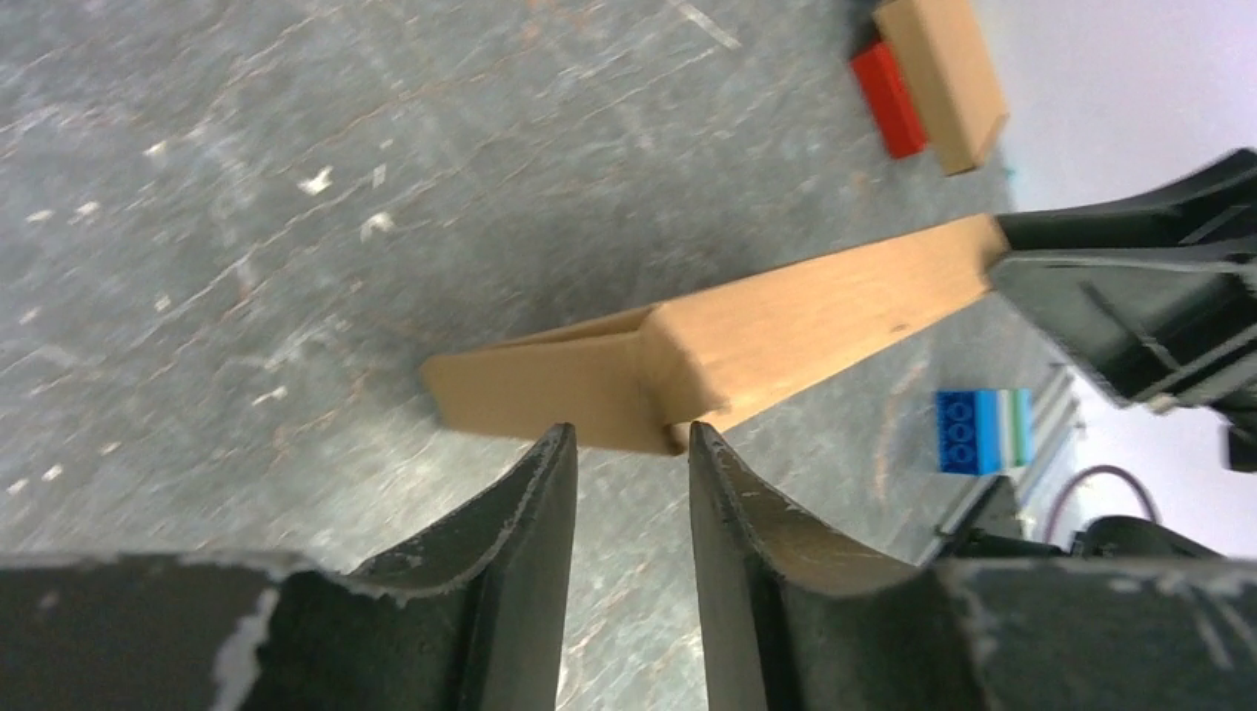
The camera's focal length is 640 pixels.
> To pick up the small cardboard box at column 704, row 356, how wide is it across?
3.3 cm, roughly.
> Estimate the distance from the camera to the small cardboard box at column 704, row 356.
Depth: 14.4 cm.
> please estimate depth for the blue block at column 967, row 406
I'd say 48.4 cm.
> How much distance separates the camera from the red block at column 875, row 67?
Maybe 43.6 cm.
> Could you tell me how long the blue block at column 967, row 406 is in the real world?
Estimated 6.3 cm.
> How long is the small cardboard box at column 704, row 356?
My estimate is 20.2 cm.
